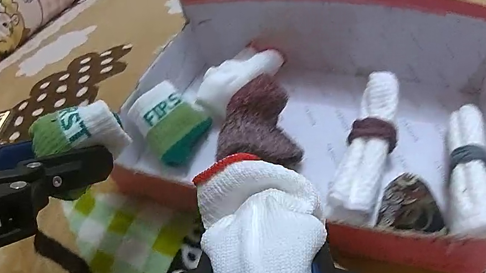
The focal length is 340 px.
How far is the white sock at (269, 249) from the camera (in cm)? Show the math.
Actual size ≈ 3.6 cm
Opposite edges: (211, 261), (325, 239)
Size in the image = √((325 - 211)² + (261 - 239)²) = 116 px
Depth = focal length × actual size / size in the image = 340 × 3.6 / 116 = 10.6 cm
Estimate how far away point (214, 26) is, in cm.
30.3
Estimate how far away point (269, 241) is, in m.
0.096
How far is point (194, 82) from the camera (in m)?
0.333
